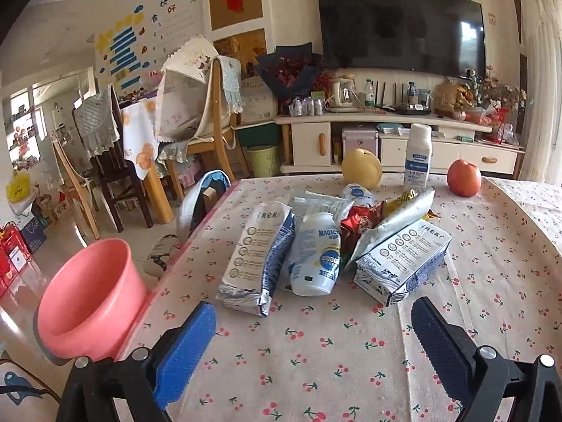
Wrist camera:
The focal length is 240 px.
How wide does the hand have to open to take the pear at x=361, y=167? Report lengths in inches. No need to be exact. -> 3 in.
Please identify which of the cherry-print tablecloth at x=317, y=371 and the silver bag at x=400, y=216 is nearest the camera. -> The cherry-print tablecloth.
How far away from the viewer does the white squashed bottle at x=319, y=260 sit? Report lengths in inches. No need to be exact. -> 9 in.
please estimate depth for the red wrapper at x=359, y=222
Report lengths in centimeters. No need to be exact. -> 27 cm.
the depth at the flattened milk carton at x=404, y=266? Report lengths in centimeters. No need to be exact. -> 25 cm.
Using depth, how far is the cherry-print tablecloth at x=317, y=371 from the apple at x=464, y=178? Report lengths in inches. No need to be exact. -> 17 in.
